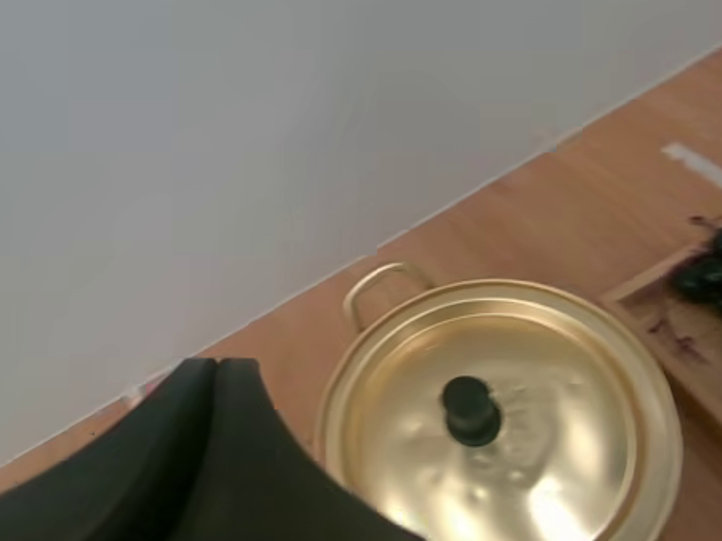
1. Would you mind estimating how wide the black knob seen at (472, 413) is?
Around 2.3 cm
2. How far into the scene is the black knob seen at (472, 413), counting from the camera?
Around 28.3 cm
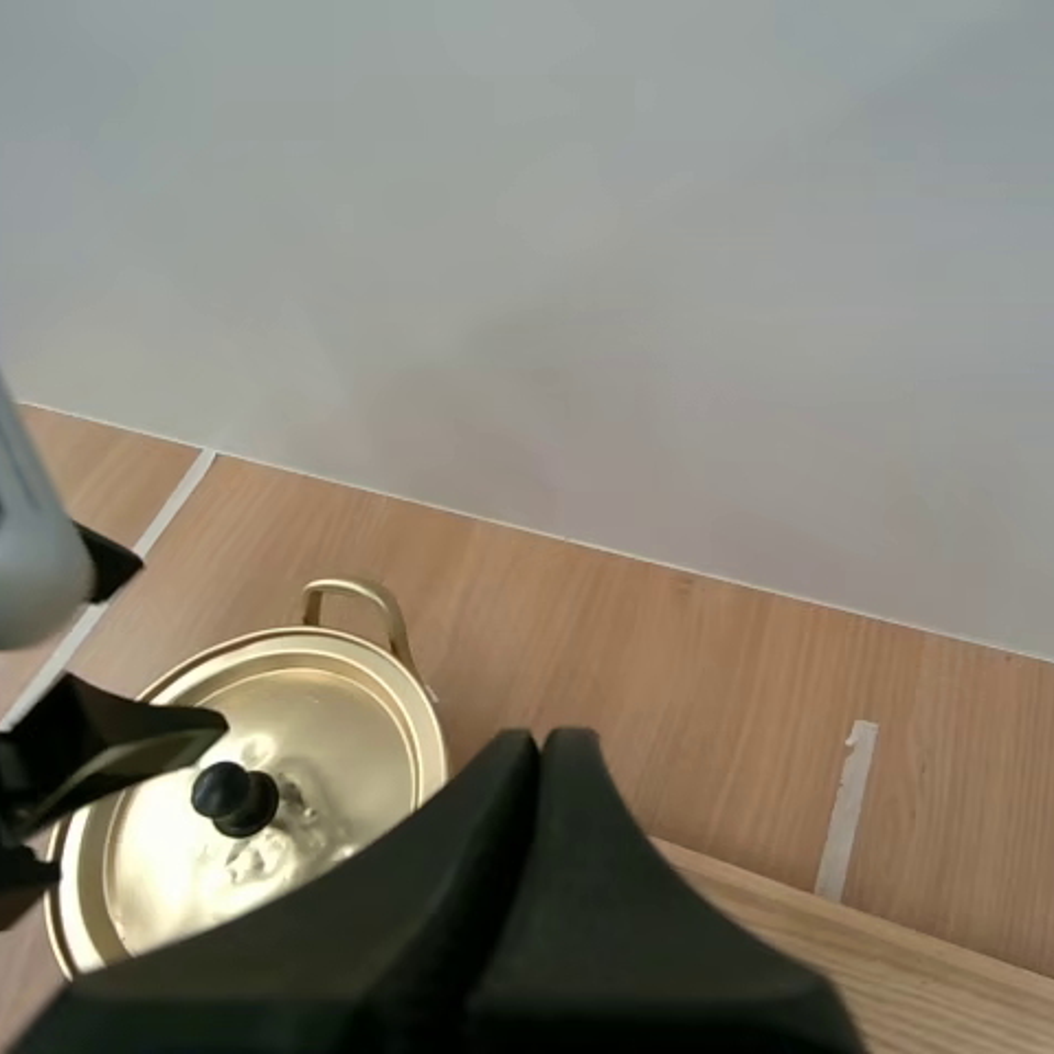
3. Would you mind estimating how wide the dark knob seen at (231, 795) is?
Around 3.3 cm
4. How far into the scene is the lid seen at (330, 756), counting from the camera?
Around 36.8 cm
